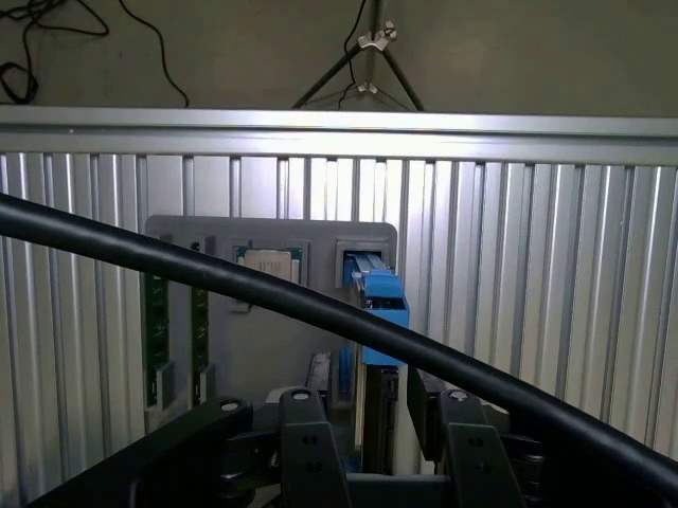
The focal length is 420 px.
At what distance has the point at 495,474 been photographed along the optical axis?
7.2 centimetres

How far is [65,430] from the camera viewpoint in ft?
1.226

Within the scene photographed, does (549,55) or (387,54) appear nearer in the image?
(387,54)

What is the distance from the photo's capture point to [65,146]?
0.343 metres

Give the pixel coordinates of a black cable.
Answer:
(212,269)

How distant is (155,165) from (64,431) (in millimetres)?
255

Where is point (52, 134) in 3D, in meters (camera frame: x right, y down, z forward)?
(-0.238, -0.103, 0.343)

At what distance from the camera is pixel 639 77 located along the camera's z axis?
1.152 metres

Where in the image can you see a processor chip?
(269, 262)

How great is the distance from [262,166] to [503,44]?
110.3 centimetres

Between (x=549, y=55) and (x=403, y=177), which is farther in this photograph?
(x=549, y=55)

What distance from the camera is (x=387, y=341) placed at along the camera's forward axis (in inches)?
3.40

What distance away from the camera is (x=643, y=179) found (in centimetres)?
33.7

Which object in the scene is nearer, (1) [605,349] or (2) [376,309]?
(2) [376,309]

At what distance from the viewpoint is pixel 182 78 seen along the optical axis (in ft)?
3.831

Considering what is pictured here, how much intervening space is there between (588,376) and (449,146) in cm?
22.9

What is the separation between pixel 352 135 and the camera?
0.339m

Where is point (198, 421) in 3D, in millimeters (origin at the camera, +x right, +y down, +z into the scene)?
(-32, 37, 94)

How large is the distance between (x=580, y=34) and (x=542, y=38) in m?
0.103
